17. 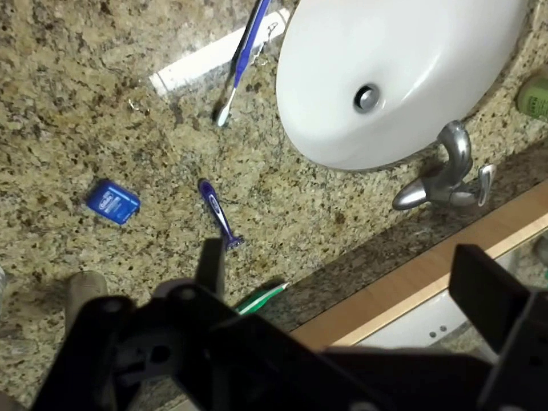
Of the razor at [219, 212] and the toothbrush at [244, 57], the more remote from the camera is the razor.
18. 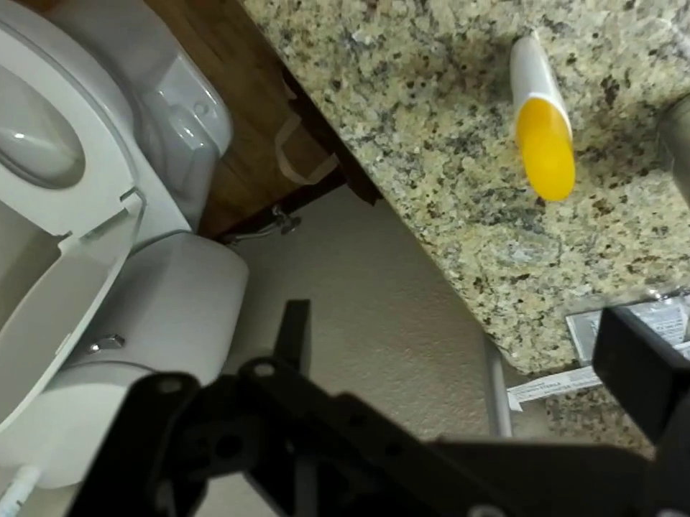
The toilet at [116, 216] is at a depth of 43.0 inches.
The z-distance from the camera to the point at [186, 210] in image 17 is 22.2 inches.
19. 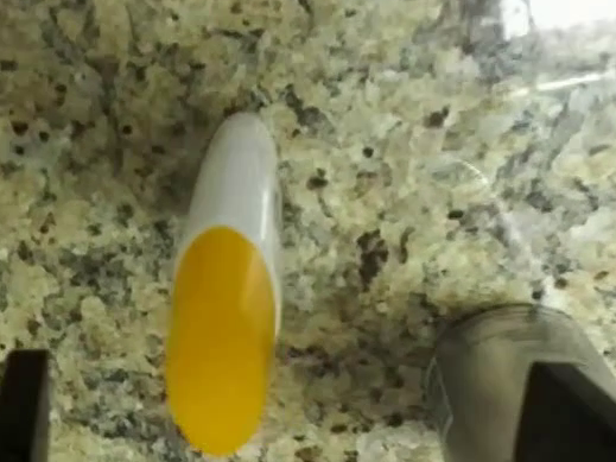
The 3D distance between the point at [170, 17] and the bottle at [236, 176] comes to 2.6 inches.
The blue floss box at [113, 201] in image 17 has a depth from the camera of 19.5 inches.
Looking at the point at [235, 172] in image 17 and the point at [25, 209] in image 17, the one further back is the point at [235, 172] in image 17.
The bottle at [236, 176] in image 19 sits 8.1 inches from the camera.
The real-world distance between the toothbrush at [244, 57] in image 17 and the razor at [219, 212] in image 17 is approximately 8.0 inches.
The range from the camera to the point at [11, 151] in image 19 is 10.3 inches.
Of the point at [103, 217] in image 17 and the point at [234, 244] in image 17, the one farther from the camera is the point at [234, 244] in image 17.
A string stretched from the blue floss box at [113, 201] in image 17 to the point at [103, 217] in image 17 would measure 1.4 inches.
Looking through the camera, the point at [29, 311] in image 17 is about 21.3 inches away.
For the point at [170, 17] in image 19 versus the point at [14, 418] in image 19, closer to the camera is the point at [14, 418] in image 19.
